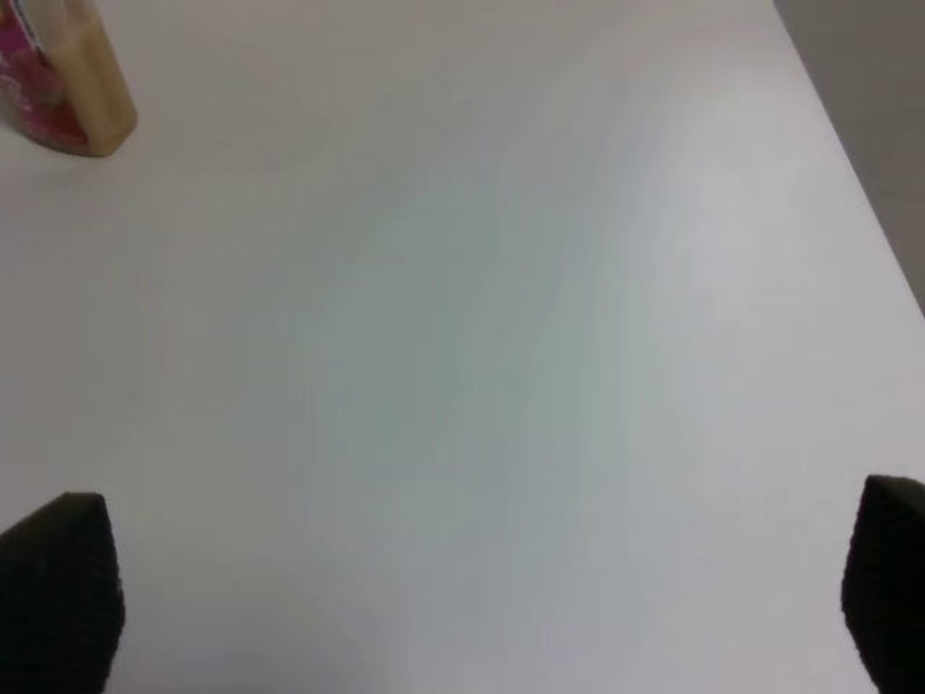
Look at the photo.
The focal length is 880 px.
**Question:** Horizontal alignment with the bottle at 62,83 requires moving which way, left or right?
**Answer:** left

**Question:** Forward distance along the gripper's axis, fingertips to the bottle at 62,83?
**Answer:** ~305 mm

